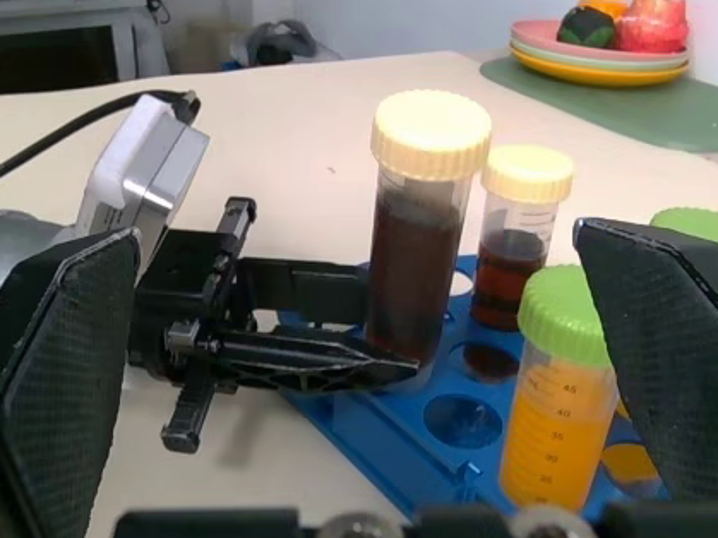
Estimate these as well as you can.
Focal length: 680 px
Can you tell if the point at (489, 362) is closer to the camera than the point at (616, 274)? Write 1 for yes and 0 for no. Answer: 0
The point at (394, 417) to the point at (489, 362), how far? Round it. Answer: 5 centimeters.
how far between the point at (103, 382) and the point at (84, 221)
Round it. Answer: 14 centimeters.
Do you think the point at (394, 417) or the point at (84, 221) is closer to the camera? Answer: The point at (84, 221).
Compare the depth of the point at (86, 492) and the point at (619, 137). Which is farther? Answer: The point at (619, 137).
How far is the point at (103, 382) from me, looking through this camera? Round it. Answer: 8 centimeters.
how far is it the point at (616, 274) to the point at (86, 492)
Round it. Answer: 7 centimeters.
